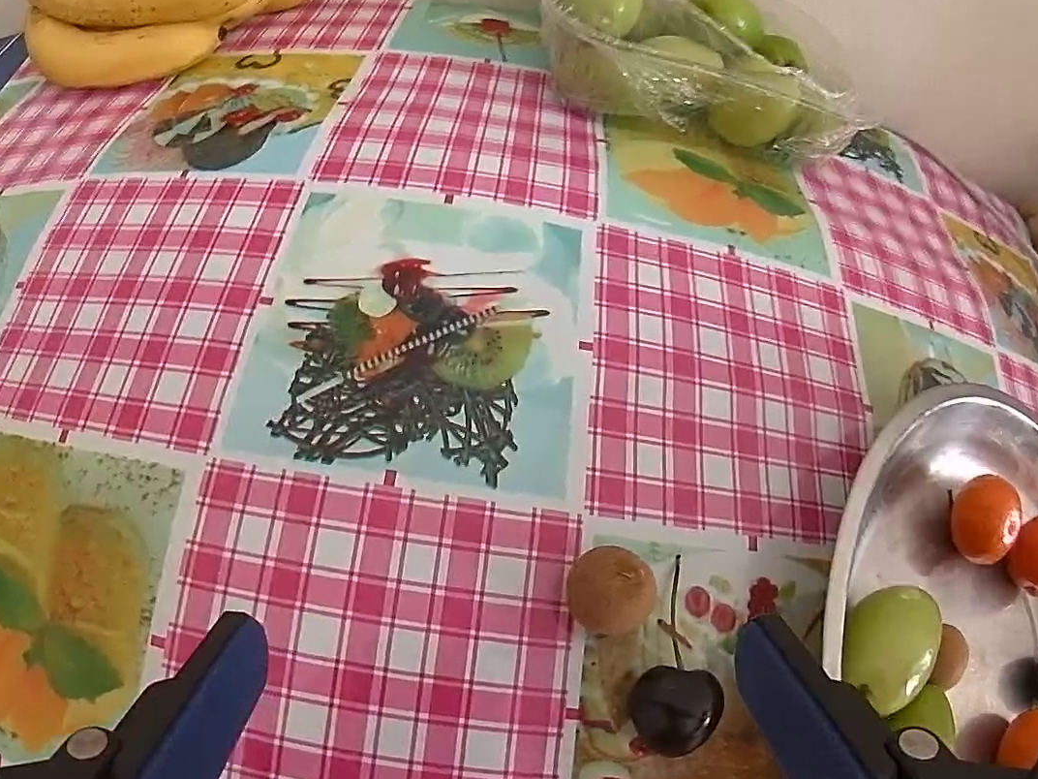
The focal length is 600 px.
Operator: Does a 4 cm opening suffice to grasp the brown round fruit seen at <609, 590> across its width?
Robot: yes
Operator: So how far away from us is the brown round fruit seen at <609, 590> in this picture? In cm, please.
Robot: 15.8
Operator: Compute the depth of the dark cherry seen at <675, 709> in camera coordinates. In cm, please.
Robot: 15.1
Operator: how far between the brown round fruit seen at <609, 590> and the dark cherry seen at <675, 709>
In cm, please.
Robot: 4.0
